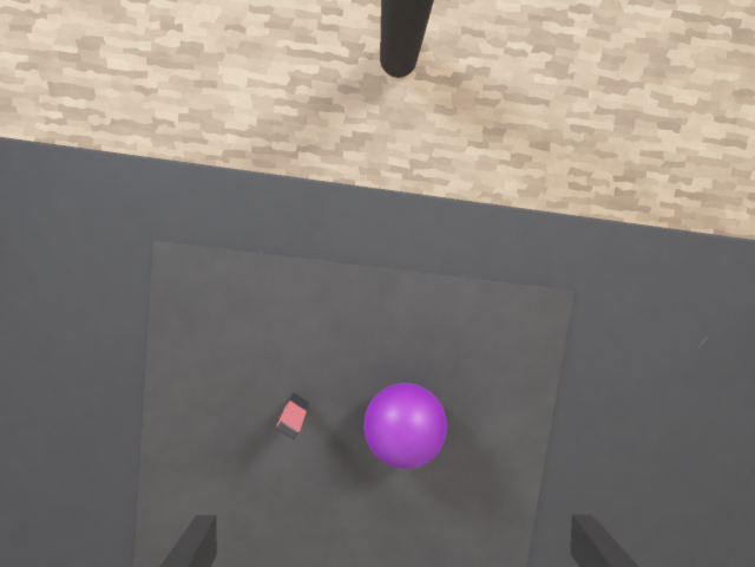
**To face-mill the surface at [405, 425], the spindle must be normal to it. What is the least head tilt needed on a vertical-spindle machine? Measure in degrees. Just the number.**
23

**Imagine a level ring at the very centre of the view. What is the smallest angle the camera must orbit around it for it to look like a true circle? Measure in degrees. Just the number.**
8

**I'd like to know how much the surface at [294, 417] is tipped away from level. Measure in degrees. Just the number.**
90

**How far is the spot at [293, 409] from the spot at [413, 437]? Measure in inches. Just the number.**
3.4

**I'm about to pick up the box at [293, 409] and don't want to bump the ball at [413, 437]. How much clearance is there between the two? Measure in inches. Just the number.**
1.6

